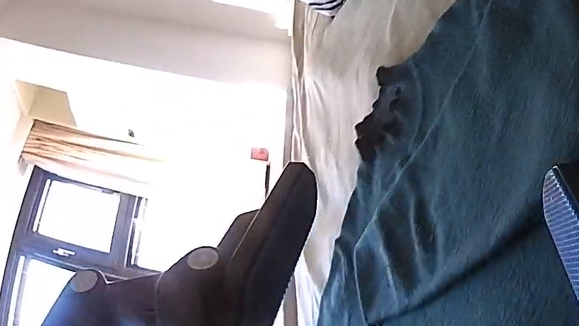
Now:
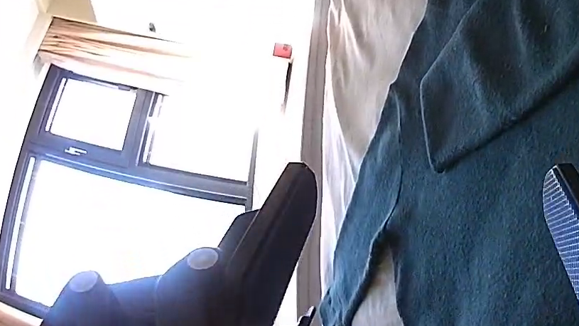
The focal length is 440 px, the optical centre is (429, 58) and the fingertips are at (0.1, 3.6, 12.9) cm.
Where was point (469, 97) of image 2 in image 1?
[385, 274]
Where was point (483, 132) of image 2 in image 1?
[395, 308]
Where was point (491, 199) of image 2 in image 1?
out of view
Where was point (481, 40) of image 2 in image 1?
[390, 230]
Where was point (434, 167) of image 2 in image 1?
[368, 323]
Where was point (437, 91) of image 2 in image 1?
[366, 259]
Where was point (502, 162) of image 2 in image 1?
out of view
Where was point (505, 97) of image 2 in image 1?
[406, 288]
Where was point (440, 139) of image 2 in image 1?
[369, 302]
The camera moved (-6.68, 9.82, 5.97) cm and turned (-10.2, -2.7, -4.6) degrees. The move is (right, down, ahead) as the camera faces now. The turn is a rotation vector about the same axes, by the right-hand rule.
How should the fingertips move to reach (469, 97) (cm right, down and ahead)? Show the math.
Match in image 1: (385, 274)
Lens distortion: too large to triangulate
Depth ~ 33.6 cm
Right of the camera = (x - centre x) * depth / focal length = (469 - 429) * 33.6 / 440 = 3.1 cm
Down from the camera = (y - centre y) * depth / focal length = (97 - 58) * 33.6 / 440 = 3.0 cm
Offset = (right, down, depth) - fingertips = (3.1, 3.0, 33.6) - (0.1, 3.6, 12.9) = (3.0, -0.6, 20.7) cm
Is that point where the fingertips would close? no
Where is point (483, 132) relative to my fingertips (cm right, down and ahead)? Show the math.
Match in image 1: (395, 308)
Lens distortion: too large to triangulate
Depth ~ 31.0 cm
Right of the camera = (x - centre x) * depth / focal length = (483 - 429) * 31.0 / 440 = 3.8 cm
Down from the camera = (y - centre y) * depth / focal length = (132 - 58) * 31.0 / 440 = 5.2 cm
Offset = (right, down, depth) - fingertips = (3.8, 5.2, 31.0) - (0.1, 3.6, 12.9) = (3.7, 1.6, 18.1) cm
Is that point where the fingertips would close? no
